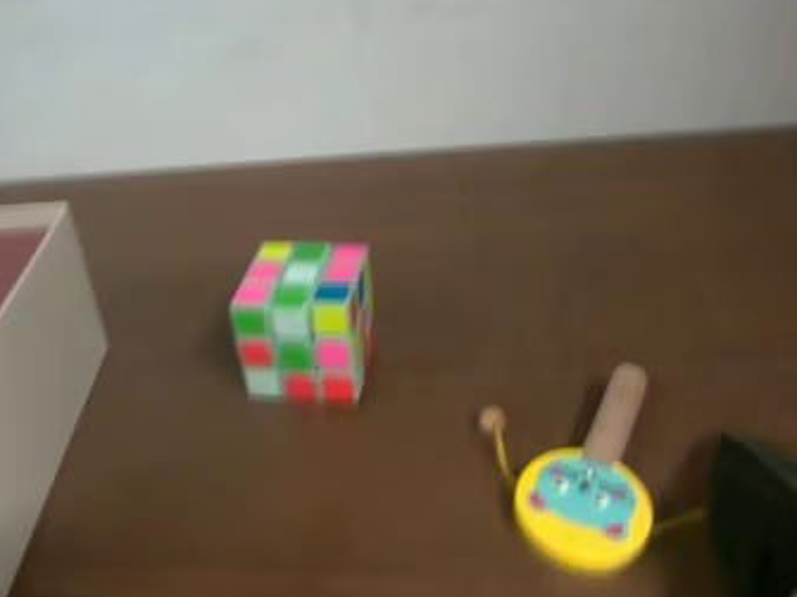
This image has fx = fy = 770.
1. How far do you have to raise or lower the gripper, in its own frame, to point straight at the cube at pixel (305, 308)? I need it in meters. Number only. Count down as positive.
0.120
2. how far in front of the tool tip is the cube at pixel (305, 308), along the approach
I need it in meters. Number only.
0.231
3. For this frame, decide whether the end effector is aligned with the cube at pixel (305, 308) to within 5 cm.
no
